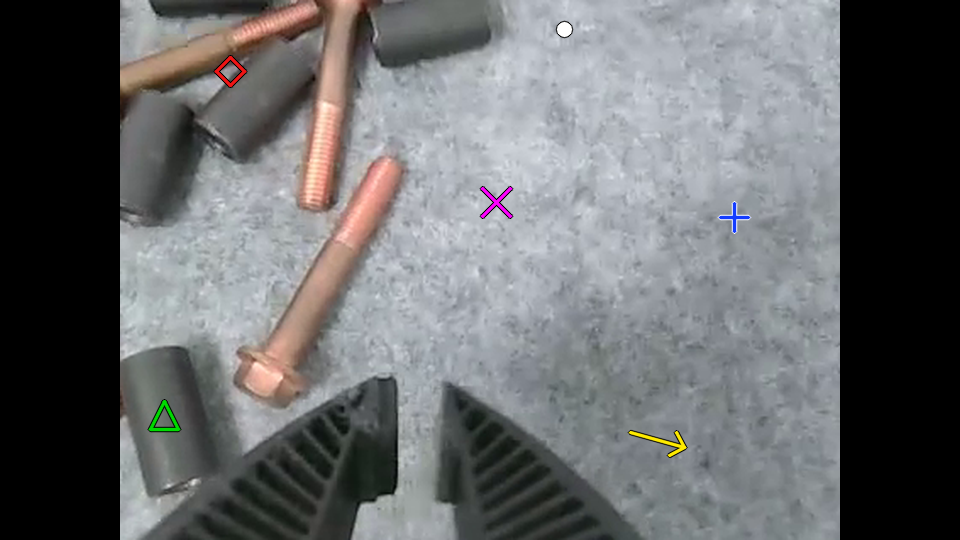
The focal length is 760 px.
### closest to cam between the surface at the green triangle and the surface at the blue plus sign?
the surface at the green triangle

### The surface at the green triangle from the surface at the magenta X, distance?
around 4.2 inches

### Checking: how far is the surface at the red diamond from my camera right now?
around 9.0 inches

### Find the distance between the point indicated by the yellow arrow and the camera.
around 8.1 inches

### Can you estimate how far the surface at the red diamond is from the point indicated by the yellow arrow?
around 6.7 inches

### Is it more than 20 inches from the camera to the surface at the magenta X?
no

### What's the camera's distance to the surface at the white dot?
around 9.5 inches

